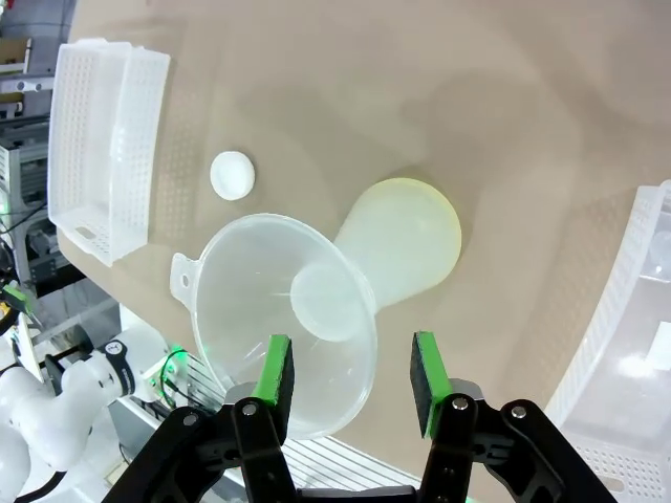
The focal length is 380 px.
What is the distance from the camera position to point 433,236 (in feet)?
0.934

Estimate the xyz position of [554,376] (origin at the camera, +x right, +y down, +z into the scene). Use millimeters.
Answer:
(212, 118, 320)

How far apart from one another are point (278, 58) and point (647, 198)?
0.356 m

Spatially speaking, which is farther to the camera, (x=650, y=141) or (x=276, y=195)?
(x=276, y=195)

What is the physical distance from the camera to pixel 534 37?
24.9 centimetres

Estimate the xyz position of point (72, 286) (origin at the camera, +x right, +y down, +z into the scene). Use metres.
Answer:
(-2.022, 0.225, 2.399)

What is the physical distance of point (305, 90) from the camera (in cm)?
34.5

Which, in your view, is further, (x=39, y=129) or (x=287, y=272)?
(x=39, y=129)

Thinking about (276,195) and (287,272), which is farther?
(276,195)

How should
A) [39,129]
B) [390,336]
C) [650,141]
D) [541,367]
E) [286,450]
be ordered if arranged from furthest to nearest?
[39,129], [286,450], [390,336], [541,367], [650,141]

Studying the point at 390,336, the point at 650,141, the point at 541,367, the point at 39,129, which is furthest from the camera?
the point at 39,129

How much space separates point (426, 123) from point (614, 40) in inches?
7.55

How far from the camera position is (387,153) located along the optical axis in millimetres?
331

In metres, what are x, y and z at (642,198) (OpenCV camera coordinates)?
(0.240, -0.046, 0.229)

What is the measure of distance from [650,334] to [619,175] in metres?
0.155

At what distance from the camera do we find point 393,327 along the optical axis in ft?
1.240

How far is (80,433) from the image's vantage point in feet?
1.678

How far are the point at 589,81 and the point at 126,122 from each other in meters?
0.479

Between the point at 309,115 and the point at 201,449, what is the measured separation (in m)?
0.321

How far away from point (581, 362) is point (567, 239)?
107 mm

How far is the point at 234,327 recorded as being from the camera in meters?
0.190

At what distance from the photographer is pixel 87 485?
3.305ft

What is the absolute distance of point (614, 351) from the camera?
28.7cm
